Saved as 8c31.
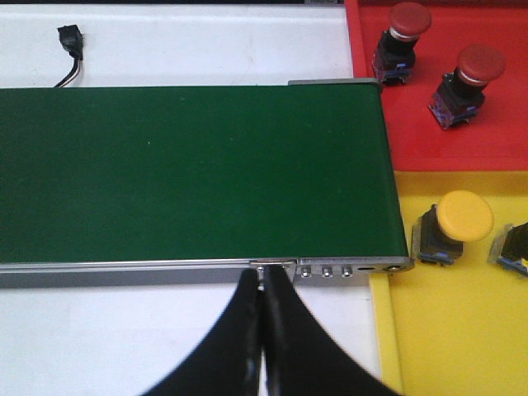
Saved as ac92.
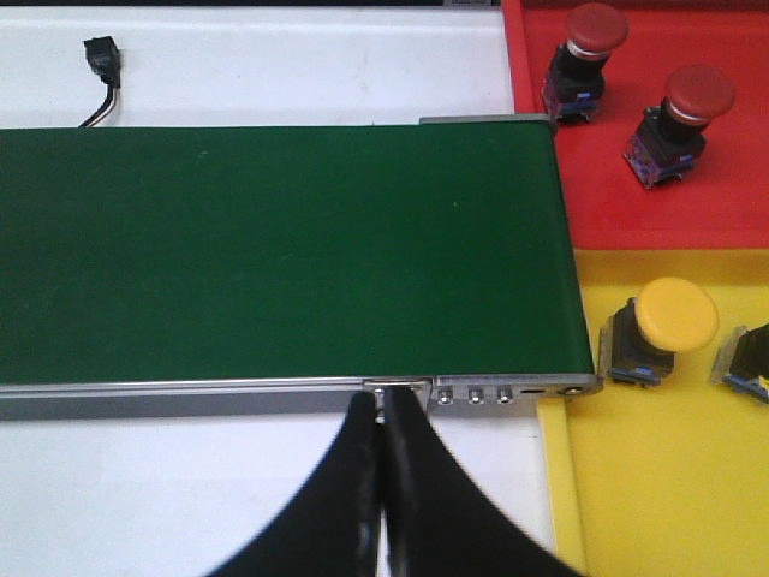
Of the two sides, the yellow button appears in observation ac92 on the right.
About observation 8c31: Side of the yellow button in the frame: right.
